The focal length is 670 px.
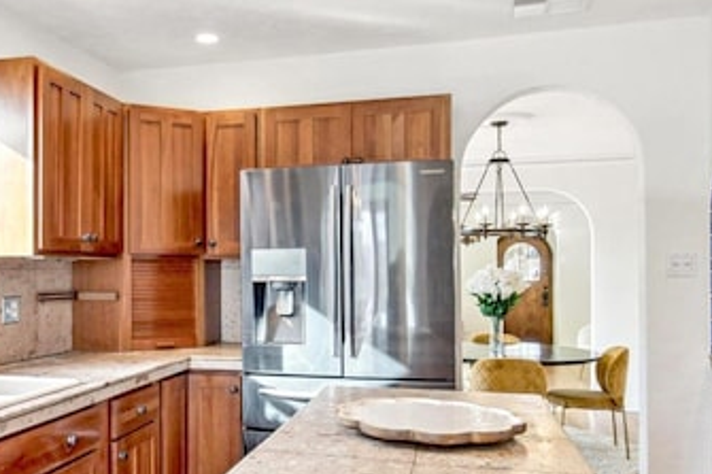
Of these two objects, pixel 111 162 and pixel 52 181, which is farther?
pixel 111 162

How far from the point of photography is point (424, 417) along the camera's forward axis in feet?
5.82

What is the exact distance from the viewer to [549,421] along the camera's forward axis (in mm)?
1870

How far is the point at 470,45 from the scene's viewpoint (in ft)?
11.9

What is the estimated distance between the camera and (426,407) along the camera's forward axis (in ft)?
6.13

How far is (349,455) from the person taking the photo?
4.81 feet

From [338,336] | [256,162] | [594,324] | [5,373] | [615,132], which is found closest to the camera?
[5,373]

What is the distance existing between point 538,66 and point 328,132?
3.61ft

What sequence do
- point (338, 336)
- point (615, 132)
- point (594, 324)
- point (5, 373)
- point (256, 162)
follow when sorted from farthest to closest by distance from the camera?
point (594, 324) → point (615, 132) → point (256, 162) → point (338, 336) → point (5, 373)

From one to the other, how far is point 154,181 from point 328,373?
4.36ft

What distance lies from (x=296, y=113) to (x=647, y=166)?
1714mm

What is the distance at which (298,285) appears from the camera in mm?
3048

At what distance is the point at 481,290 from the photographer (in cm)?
465

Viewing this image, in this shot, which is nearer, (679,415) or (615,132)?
(679,415)

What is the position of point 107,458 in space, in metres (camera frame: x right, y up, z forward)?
(-0.93, -0.82, 2.34)

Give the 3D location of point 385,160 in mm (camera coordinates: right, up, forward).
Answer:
(133, 368, 3390)

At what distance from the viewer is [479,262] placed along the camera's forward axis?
963 centimetres

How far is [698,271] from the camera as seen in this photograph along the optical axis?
3337 millimetres

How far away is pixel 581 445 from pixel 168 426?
3.53 metres

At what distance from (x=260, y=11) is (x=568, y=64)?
1552 mm

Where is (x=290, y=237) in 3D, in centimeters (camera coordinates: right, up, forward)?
(-31, -1, 308)

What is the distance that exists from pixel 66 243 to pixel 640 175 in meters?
2.72

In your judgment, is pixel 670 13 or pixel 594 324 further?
pixel 594 324
